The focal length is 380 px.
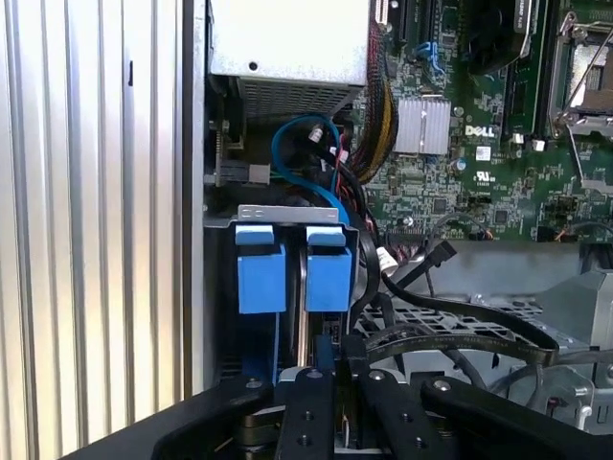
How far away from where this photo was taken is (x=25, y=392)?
0.307 metres

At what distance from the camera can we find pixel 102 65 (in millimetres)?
285

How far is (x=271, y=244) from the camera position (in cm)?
16.7

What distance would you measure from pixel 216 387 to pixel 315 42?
12.8 centimetres

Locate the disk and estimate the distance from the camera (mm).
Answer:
(305, 288), 171 mm

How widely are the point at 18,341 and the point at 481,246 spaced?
39.9 cm

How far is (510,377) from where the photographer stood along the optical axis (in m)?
0.239

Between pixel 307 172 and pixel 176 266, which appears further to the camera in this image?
pixel 176 266

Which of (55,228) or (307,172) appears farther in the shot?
(55,228)

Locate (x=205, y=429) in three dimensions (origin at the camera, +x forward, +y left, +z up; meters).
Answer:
(0.095, 0.026, -0.049)

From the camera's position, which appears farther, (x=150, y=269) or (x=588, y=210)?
(x=588, y=210)

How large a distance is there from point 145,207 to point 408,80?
233 mm

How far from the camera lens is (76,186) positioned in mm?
293

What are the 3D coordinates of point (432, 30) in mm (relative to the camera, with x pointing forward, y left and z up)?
(289, -96, 157)

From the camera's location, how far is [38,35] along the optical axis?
0.276 m

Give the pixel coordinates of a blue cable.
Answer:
[276,150]

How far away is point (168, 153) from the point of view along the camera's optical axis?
30.0 centimetres

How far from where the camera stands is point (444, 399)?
10.0 cm

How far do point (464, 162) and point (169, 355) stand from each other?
0.962ft
